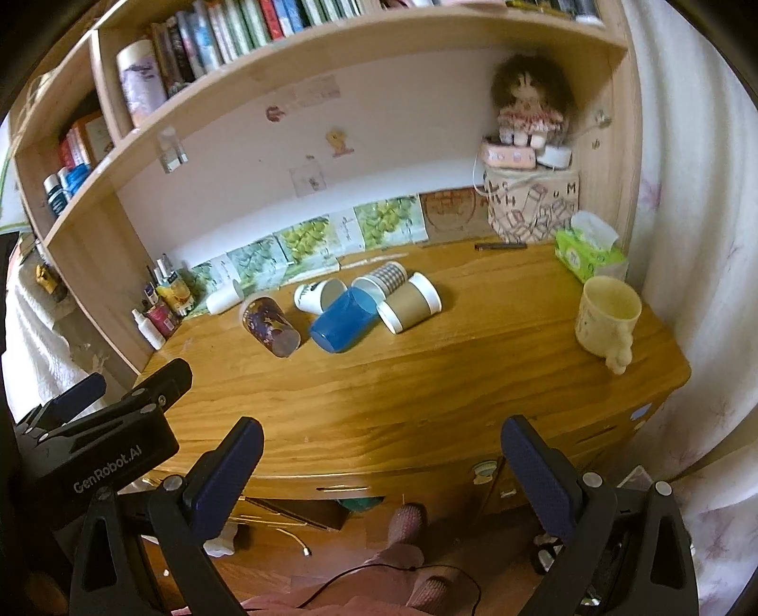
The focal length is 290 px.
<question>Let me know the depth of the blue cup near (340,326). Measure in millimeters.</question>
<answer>462</answer>
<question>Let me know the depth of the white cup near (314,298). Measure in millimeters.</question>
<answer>525</answer>
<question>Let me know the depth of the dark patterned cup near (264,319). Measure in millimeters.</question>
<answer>479</answer>
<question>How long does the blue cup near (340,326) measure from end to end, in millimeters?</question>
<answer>117</answer>
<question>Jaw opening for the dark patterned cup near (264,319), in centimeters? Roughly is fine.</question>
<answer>6</answer>
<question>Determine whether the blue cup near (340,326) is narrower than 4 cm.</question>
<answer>no</answer>
